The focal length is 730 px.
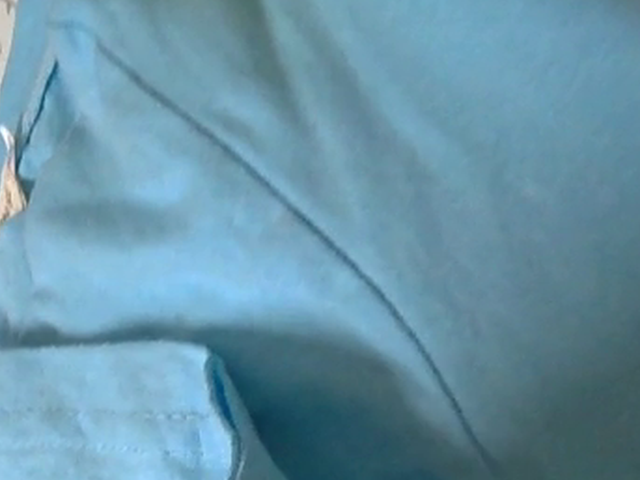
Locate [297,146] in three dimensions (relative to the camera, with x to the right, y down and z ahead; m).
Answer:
(-0.004, -0.016, 0.129)

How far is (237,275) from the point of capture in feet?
0.445

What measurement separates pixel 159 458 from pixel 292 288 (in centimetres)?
4.6

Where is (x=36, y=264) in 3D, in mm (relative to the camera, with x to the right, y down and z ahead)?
(-65, 6, 167)

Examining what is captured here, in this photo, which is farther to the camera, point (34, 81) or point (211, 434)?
point (34, 81)

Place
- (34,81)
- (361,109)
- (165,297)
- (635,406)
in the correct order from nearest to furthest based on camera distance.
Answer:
1. (635,406)
2. (361,109)
3. (165,297)
4. (34,81)

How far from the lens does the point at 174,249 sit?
142 millimetres

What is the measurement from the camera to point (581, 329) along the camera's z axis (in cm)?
10.6

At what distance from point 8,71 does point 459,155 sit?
5.21 inches

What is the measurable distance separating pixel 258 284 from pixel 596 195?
0.061 m

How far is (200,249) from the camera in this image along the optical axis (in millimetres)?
139

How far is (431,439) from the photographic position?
120mm

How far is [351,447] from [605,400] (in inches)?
1.80

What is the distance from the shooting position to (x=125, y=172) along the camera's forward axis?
0.149m

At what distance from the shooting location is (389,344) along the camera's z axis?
122 millimetres

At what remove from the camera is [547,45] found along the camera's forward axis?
0.105 metres

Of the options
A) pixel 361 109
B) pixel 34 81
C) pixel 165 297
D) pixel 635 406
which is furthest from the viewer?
pixel 34 81

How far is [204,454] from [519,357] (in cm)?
6.3

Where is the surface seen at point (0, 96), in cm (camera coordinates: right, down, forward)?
(-8.4, -3.8, 19.5)

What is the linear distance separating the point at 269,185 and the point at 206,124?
0.060 feet

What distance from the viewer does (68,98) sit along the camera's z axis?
168 millimetres

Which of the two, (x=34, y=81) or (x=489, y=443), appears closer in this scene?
(x=489, y=443)
